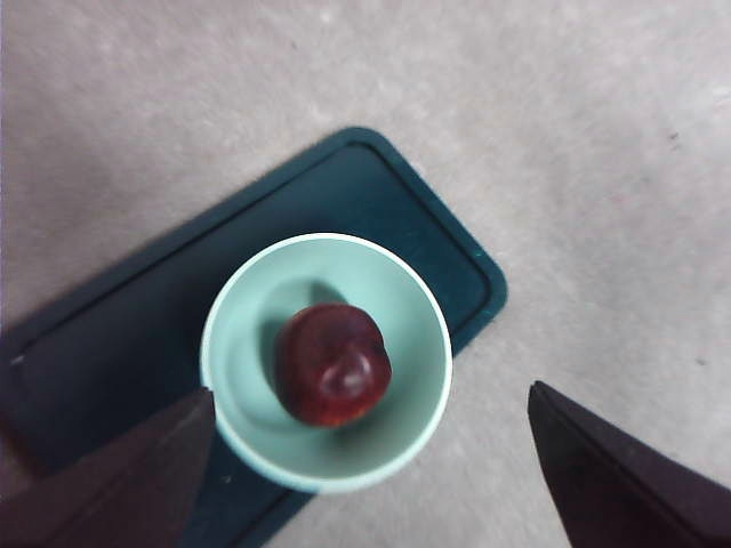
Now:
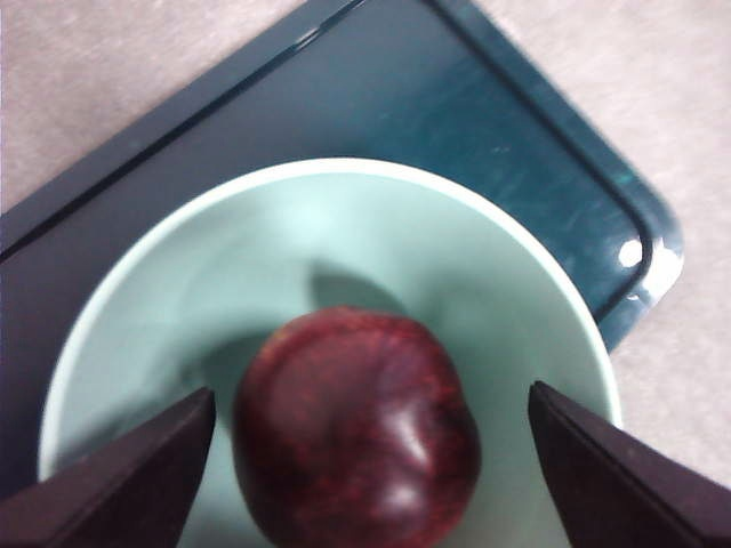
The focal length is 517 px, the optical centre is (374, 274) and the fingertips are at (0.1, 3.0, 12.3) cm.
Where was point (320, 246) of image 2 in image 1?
[316, 276]
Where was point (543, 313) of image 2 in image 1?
[422, 313]
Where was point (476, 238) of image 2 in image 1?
[393, 275]
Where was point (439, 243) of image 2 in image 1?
[376, 277]
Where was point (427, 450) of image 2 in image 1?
[367, 360]
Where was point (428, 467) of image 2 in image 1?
[367, 367]
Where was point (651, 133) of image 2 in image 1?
[496, 230]
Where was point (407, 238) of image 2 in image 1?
[358, 273]
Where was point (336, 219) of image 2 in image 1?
[326, 262]
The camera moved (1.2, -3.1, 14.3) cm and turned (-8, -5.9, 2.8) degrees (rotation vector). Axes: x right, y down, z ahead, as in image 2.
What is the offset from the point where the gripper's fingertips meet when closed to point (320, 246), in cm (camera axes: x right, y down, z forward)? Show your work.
In image 1: (316, 276)
Lens distortion: small
Corrected for the turn = (316, 276) rotated by (8, 5.9, -2.8) degrees = (368, 205)
Shift in x = 368 - 320 = 48 px
Pixels from centre = 368 - 374 = -6 px
Depth = (focal length * move right - pixels from centre * move ahead) / shift = (517 * 1.2 - (-6) * 14.3) / 48 = (620.4 - (-85.8)) / 48 = 706.2 / 48 = 14.7 cm
Right of the camera = (x - centre x) * depth / focal length = (320 - 374) * 14.7 / 517 = -1.5 cm
Down from the camera = (y - centre y) * depth / focal length = (246 - 274) * 14.7 / 517 = -0.8 cm
Offset = (right, down, depth) - fingertips = (-1.5, -0.8, 14.7) - (0.1, 3.0, 12.3) = (-1.6, -3.8, 2.4) cm
Between the fingers? no
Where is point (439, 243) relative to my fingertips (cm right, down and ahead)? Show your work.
In image 1: (376, 277)
Lens distortion: small
Corrected for the turn = (376, 277) rotated by (8, 5.9, -2.8) degrees = (428, 203)
Shift in y = 203 - 243 = -40 px
Pixels from centre = 203 - 274 = -71 px
Depth = (focal length * move down - pixels from centre * move ahead) / shift = (517 * (-3.1) - (-71) * 14.3) / (-40) = (-1602.7 - (-1015.3)) / (-40) = -587.4 / (-40) = 14.7 cm
Right of the camera = (x - centre x) * depth / focal length = (439 - 374) * 14.7 / 517 = 1.8 cm
Down from the camera = (y - centre y) * depth / focal length = (243 - 274) * 14.7 / 517 = -0.9 cm
Offset = (right, down, depth) - fingertips = (1.8, -0.9, 14.7) - (0.1, 3.0, 12.3) = (1.7, -3.9, 2.4) cm
Between the fingers? no
